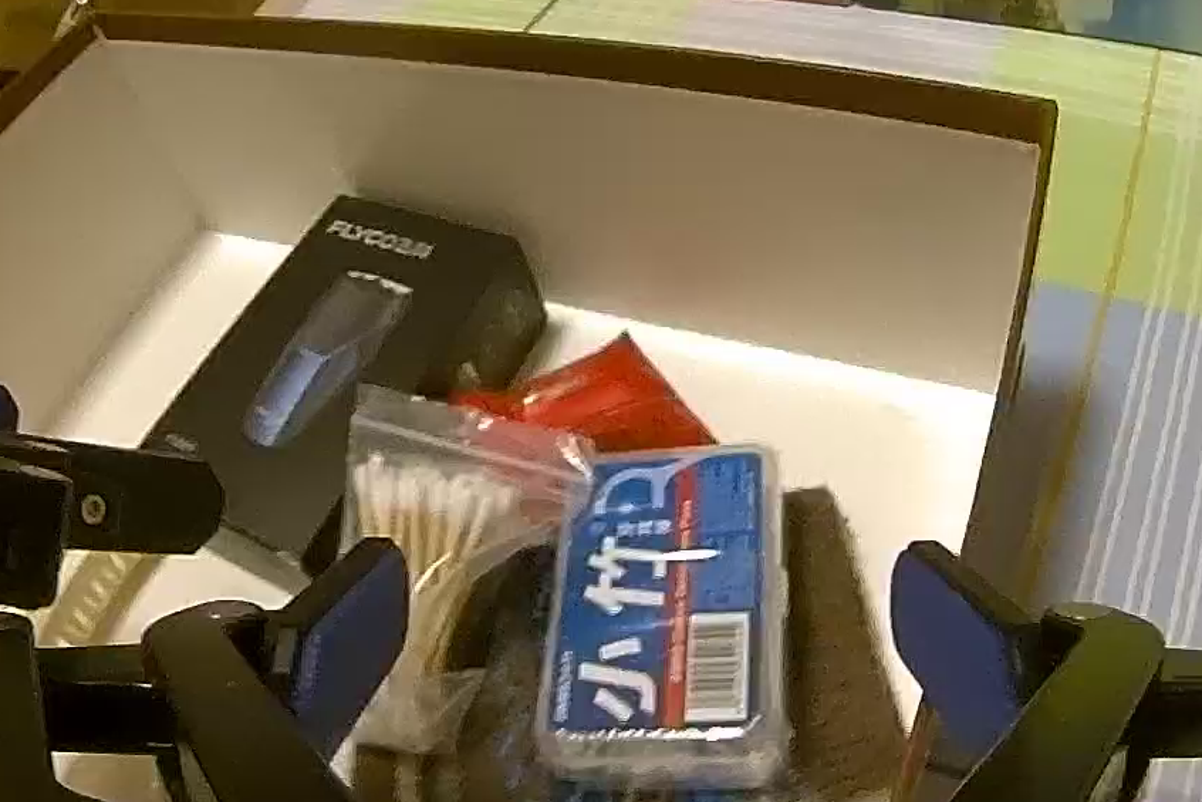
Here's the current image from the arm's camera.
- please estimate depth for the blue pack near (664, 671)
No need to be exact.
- It's 226 millimeters away.
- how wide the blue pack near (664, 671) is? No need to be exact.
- Something like 54 millimeters.
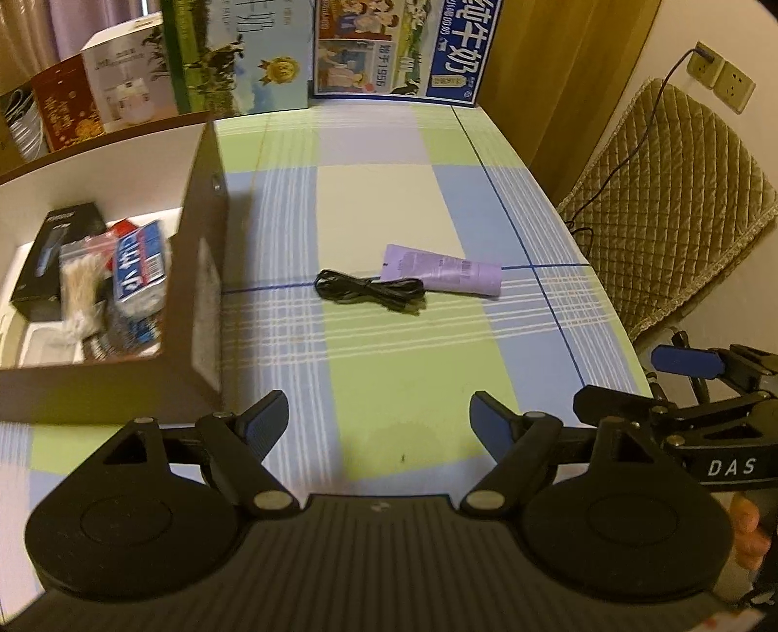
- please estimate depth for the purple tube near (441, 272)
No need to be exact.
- It's 320 millimeters away.
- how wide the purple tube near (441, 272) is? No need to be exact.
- Something like 34 millimeters.
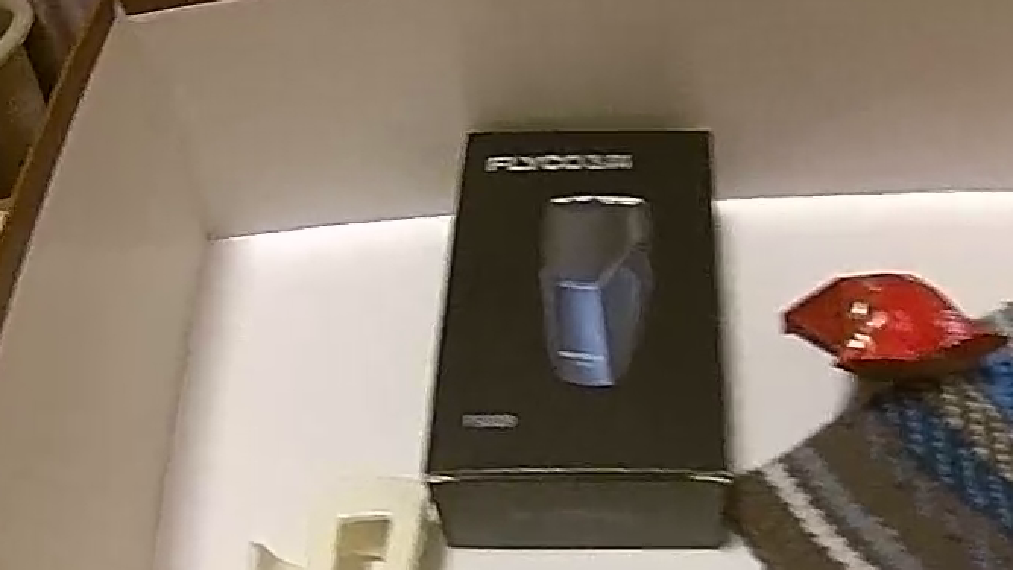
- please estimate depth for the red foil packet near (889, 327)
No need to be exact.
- It's 309 millimeters away.
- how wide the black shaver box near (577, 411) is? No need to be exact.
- Something like 77 millimeters.
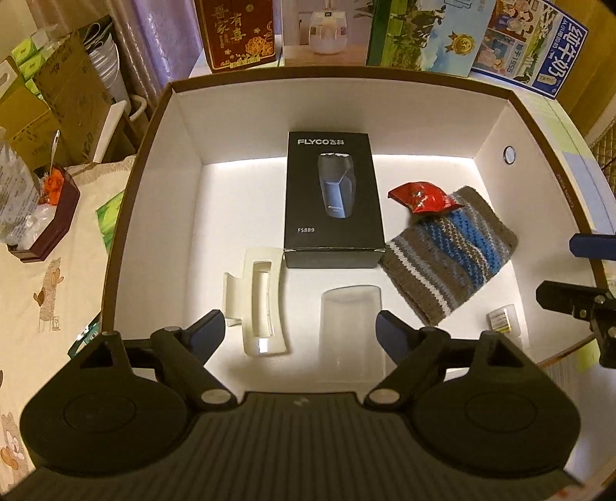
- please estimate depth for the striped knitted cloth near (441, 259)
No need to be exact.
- It's 233 millimeters away.
